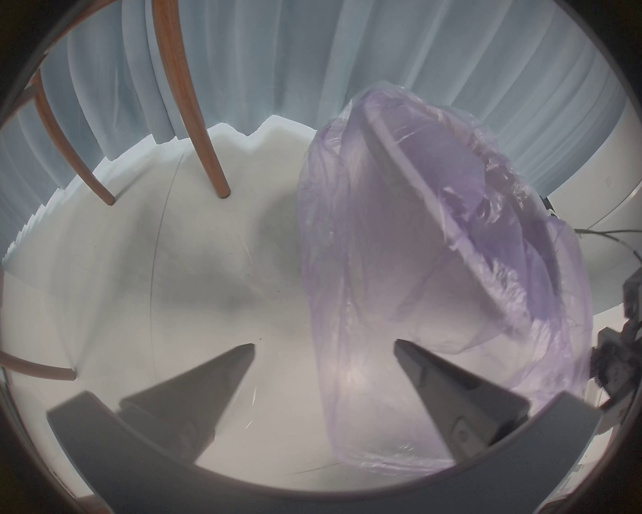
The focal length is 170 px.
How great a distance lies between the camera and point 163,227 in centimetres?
26.9

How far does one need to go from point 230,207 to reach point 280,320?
0.758 ft

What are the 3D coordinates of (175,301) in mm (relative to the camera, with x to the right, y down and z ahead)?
(-240, 71, 229)

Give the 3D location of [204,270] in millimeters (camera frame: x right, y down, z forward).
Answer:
(-196, 22, 258)

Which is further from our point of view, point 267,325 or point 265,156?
point 265,156

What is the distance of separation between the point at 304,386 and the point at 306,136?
0.568 meters

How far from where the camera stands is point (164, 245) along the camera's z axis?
258 millimetres

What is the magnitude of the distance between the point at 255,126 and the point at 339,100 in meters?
0.240

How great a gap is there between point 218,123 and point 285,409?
0.669m

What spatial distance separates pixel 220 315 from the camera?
238 millimetres

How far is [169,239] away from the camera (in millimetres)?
263

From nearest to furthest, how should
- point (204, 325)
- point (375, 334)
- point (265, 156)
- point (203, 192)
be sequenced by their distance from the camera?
point (204, 325) < point (375, 334) < point (203, 192) < point (265, 156)

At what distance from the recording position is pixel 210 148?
0.212 m

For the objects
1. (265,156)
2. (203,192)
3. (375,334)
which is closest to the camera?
(375,334)

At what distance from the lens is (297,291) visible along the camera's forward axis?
27.4 centimetres

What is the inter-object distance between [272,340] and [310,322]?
0.064 meters

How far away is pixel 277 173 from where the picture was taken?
1.174 ft

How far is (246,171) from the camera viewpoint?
1.143 ft

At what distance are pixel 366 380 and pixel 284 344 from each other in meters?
0.144

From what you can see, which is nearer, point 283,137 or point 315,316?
point 315,316

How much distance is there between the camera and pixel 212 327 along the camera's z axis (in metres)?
0.228

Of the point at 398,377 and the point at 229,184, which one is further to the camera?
the point at 229,184

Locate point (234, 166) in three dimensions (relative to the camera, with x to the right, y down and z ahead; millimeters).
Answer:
(-199, -211, 348)
